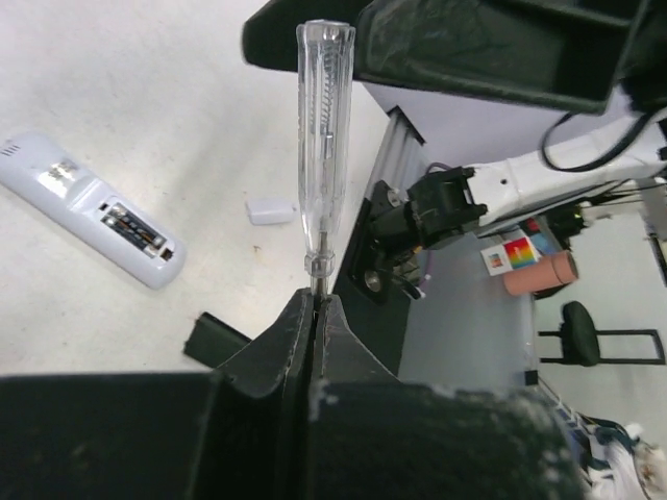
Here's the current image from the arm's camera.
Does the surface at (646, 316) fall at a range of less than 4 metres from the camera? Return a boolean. true
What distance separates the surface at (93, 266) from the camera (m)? Maybe 0.297 metres.
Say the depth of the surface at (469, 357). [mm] That's 661 millimetres.
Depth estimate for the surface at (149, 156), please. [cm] 36.0 centimetres or so.
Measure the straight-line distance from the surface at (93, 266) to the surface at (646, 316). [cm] Around 261.3 centimetres.
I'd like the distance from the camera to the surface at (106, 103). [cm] I'd estimate 34.6 centimetres.
